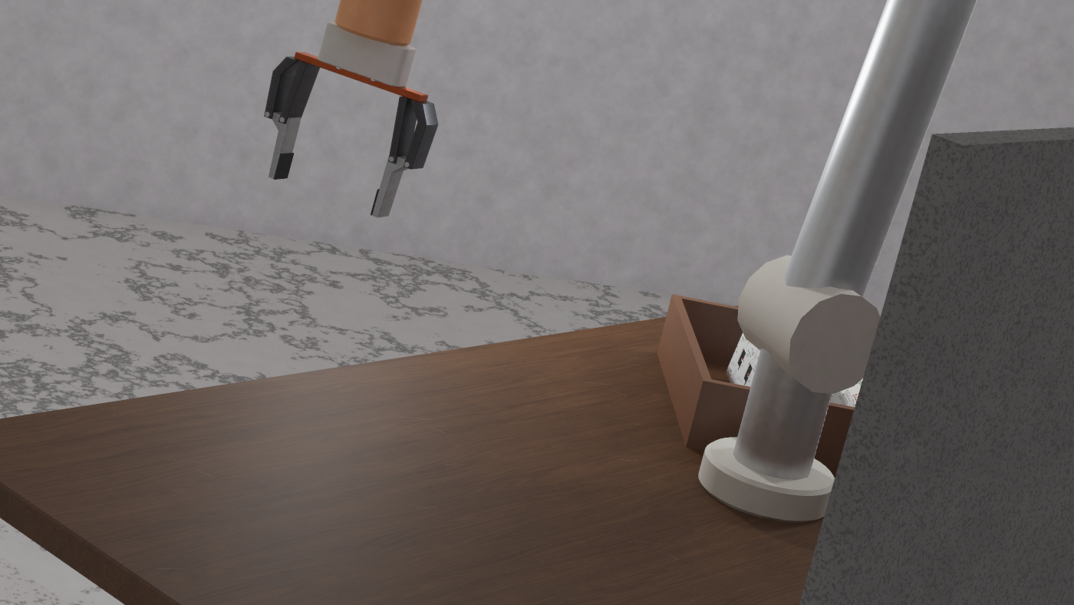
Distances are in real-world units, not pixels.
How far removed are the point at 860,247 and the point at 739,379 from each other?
1.279ft

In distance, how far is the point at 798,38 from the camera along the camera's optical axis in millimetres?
5652

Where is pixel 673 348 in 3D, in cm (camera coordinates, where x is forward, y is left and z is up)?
(235.0, -15.5, -5.3)

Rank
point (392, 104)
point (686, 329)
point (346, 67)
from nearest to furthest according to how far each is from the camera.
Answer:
point (346, 67)
point (686, 329)
point (392, 104)

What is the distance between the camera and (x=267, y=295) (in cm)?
503.2

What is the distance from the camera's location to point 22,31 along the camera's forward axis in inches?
205.24

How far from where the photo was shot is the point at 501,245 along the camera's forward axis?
5.671 m

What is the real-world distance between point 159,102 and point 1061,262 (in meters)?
4.307

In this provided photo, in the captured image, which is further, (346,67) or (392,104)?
(392,104)

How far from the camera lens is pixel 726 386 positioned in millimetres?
2150

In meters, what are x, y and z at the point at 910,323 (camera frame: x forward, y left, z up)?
(1.144, -0.206, -0.012)

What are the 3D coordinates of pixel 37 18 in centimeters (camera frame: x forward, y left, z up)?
(521.0, 125.4, 71.1)

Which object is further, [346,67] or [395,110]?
[395,110]

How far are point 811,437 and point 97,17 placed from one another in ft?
11.783

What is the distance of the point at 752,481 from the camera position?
2.017m

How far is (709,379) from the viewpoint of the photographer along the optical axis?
2.156 metres

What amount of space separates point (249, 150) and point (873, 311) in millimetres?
3637

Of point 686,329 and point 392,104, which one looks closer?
point 686,329

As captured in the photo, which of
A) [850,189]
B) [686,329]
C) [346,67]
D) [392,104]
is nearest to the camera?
[346,67]

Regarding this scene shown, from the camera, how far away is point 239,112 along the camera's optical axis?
5.397 meters

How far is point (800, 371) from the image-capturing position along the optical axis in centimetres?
197.9

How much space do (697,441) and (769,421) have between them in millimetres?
155

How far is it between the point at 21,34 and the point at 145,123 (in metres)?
0.382
